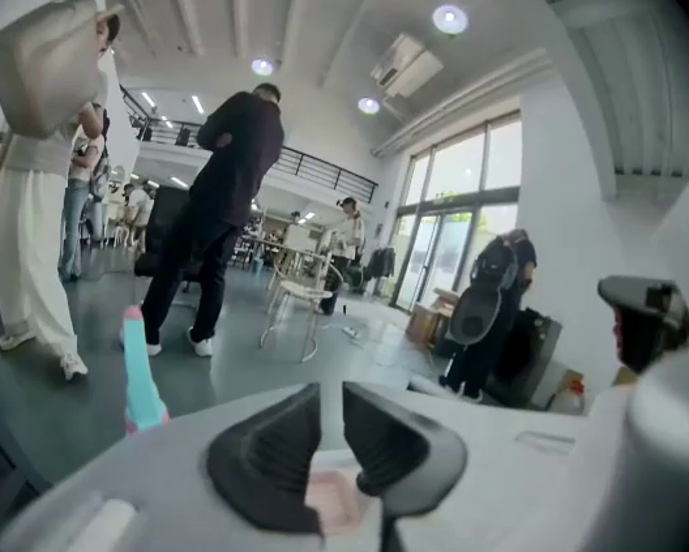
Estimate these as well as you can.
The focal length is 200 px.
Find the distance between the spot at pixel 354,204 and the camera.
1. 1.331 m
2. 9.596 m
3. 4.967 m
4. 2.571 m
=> 4
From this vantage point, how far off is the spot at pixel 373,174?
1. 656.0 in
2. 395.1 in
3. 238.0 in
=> 3
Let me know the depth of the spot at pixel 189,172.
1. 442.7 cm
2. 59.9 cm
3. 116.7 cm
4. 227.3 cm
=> 1
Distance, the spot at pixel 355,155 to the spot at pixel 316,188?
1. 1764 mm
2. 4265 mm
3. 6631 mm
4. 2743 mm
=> 1
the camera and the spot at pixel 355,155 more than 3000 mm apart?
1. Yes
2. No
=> 1
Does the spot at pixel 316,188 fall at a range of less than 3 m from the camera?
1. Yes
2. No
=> 2
